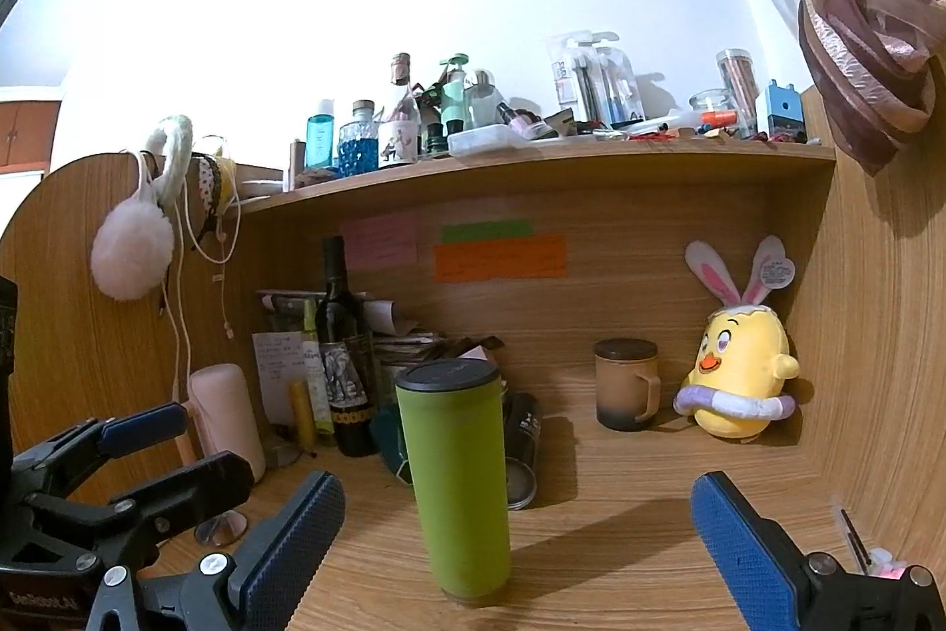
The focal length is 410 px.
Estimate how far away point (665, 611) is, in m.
0.249
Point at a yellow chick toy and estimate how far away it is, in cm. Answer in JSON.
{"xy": [744, 364], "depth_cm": 44.7}
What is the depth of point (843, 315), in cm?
33.8
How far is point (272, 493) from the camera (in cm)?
43.1
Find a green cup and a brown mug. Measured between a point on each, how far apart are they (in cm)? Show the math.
Green cup: pixel (448, 400), depth ≈ 22.6 cm
Brown mug: pixel (625, 364), depth ≈ 53.4 cm
Gap in the image plane ≈ 18.4 cm
Depth gap = 53.4 - 22.6 = 30.8 cm
Straight-line distance = √(gap in the image plane² + depth gap²) = √(18.4² + 30.8²) = 35.9 cm
